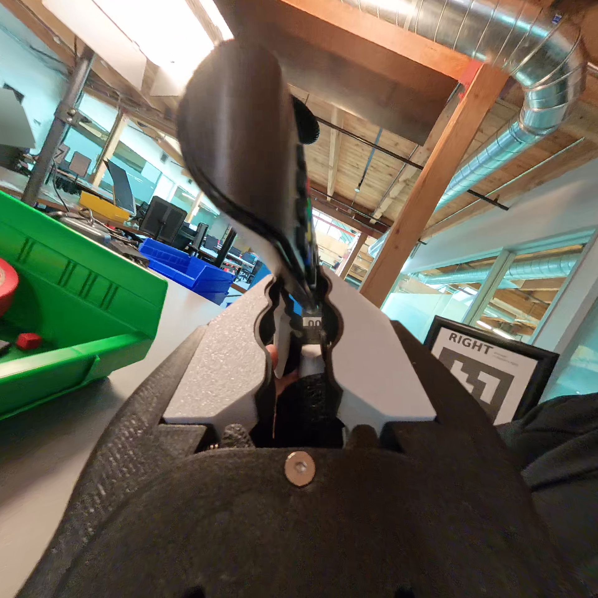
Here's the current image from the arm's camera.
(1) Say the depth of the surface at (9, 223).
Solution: 24 cm
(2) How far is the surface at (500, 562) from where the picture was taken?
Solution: 4 cm
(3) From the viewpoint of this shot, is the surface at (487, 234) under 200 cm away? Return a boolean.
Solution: False
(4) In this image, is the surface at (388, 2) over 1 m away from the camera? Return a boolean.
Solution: True
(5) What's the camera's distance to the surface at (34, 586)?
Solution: 4 cm
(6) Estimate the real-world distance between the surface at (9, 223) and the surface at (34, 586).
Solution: 33 cm
